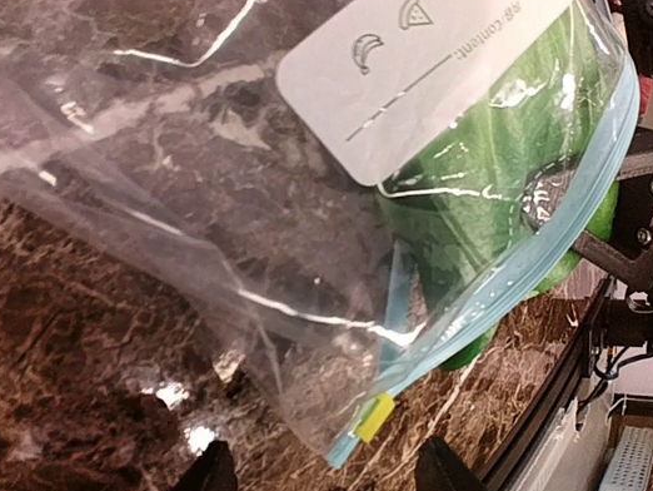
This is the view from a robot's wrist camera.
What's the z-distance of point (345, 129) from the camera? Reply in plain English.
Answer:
About 8.7 cm.
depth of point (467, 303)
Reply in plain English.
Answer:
Its depth is about 11.4 cm.
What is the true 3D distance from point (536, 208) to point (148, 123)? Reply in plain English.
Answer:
It comes to 10.5 cm.
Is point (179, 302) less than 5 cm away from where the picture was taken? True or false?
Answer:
False.
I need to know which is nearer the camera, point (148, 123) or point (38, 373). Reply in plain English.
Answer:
point (38, 373)
